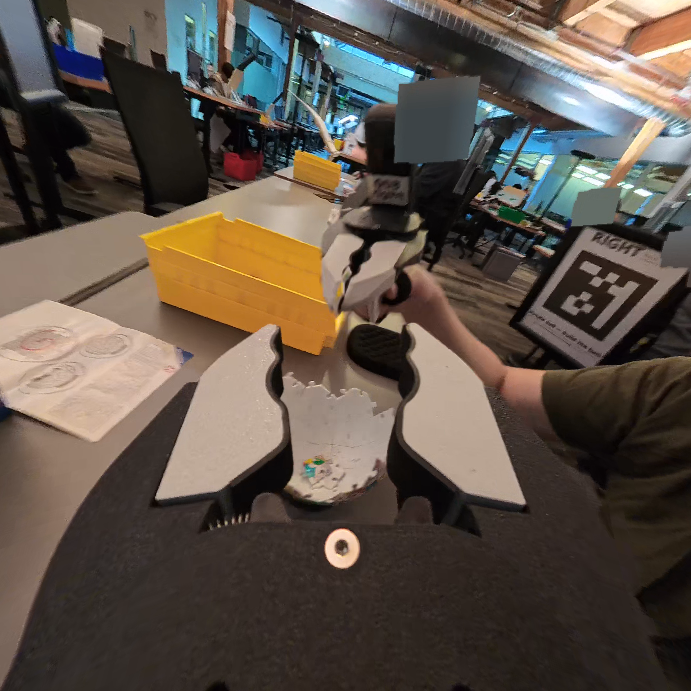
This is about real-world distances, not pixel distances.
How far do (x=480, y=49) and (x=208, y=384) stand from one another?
6.61m

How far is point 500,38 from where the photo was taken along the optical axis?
4.05m

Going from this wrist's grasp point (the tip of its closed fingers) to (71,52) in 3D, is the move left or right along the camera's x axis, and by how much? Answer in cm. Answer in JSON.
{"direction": "left", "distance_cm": 140.3}

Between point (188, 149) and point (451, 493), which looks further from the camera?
point (188, 149)

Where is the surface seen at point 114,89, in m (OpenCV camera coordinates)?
(-0.727, -0.806, 0.913)

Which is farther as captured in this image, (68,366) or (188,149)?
(188,149)

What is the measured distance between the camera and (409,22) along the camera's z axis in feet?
14.20

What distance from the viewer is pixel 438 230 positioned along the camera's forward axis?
196.5cm

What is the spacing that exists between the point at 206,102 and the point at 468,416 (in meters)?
4.86

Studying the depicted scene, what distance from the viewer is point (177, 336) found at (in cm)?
40.9

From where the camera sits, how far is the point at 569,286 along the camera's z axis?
2.252ft

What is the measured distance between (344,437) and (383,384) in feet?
0.52

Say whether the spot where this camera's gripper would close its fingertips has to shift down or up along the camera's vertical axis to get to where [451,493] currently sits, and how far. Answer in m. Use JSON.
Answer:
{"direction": "down", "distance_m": 0.041}

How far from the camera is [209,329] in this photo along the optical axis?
0.44 meters

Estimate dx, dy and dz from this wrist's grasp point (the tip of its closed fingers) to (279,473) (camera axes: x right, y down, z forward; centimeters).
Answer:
(-1.5, 4.0, -7.2)

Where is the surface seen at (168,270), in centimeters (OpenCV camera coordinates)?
(-25.4, -10.7, 41.5)

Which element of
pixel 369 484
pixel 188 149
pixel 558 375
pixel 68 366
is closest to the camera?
pixel 369 484

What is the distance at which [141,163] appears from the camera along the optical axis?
102.6 cm

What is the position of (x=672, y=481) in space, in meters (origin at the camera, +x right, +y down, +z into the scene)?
(0.326, 0.135, 0.288)

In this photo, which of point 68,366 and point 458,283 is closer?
point 68,366

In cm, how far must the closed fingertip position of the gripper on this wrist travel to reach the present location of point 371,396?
30.2

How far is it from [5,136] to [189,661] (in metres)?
2.13

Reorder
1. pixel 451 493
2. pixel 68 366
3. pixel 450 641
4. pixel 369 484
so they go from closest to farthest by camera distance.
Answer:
1. pixel 450 641
2. pixel 451 493
3. pixel 369 484
4. pixel 68 366

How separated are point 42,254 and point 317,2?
6.36 m

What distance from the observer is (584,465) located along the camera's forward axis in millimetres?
920

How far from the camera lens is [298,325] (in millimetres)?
431

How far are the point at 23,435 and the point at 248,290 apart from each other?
0.866 feet
